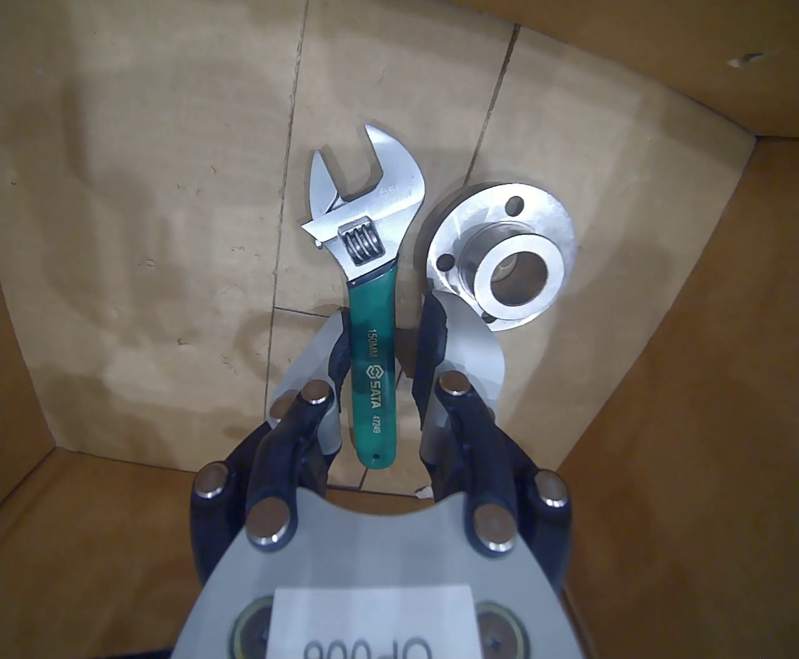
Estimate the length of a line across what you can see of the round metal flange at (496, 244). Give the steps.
Physical span ≈ 5.0 cm
Edge pixels: (449, 210), (561, 291)
Span in pixels = √((561 − 449)² + (291 − 210)²) = 138 px
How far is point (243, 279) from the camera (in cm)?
11.6
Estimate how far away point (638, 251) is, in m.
0.117
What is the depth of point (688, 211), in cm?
11.1
